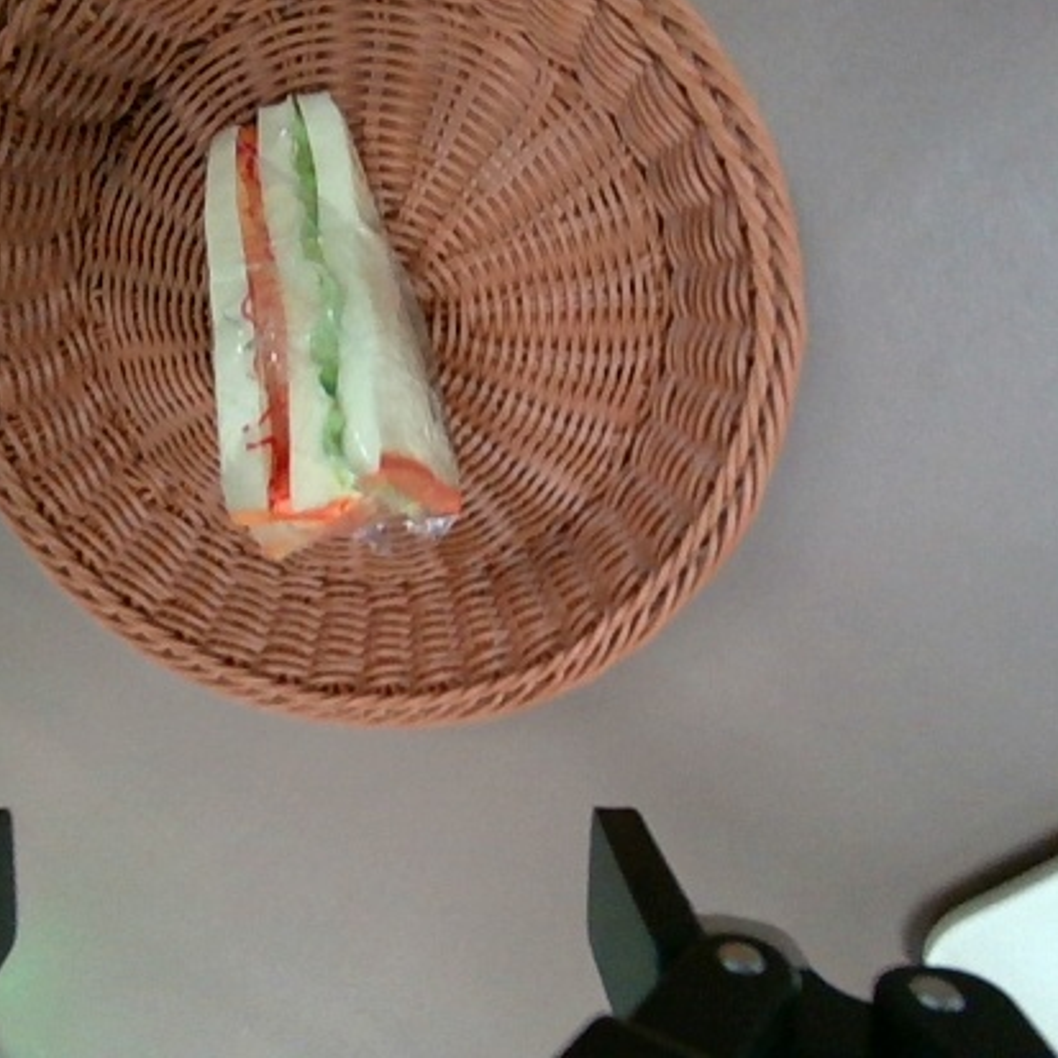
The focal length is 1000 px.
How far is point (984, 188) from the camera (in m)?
0.325
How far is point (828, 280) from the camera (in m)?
0.343
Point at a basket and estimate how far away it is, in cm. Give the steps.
Pixel: (636, 444)
Endpoints: (5, 514), (713, 42)
Span in pixels = √((713 - 5)² + (514 - 42)²) = 851 px
Actual span ≈ 28.9 cm
Distance = focal length × actual span / span in pixels = 1000 × 28.9 / 851 = 34.0 cm
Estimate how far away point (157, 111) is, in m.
0.349
